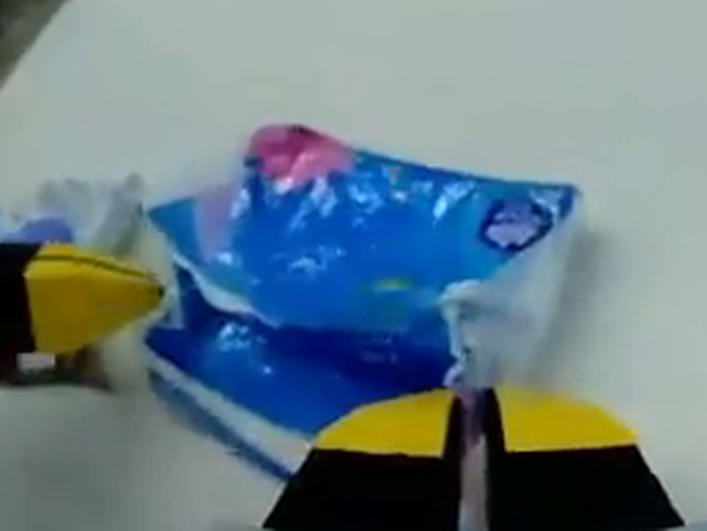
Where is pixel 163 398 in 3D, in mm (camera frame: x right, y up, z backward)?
(-74, -54, -215)

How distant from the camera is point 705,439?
0.372ft

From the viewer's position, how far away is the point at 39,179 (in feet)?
1.318

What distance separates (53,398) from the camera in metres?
0.253

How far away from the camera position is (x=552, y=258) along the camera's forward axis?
143 millimetres

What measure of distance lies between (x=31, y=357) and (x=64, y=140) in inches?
8.54

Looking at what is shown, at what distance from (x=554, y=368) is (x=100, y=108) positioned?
1.273ft

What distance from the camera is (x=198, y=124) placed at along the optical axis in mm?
305

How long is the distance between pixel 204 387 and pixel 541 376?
0.113 meters

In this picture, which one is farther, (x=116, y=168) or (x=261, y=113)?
(x=116, y=168)

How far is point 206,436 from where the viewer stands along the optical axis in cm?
19.4

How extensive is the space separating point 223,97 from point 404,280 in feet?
0.647

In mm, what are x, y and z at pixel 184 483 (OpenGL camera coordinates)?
(-60, -78, -189)

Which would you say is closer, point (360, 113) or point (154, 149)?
point (360, 113)

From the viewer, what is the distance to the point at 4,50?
3653mm

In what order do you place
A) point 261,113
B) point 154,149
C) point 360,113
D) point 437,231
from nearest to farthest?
point 437,231 → point 360,113 → point 261,113 → point 154,149

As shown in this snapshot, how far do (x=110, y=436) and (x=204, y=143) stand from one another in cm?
15.4

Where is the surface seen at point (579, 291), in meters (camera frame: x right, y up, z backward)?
(0.060, -0.009, -0.149)

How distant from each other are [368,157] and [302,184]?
2.4cm

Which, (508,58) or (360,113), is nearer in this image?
(508,58)

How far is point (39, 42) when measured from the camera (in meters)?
0.716

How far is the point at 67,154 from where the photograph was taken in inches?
15.55

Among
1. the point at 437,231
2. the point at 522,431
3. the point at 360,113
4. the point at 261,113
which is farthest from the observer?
the point at 261,113
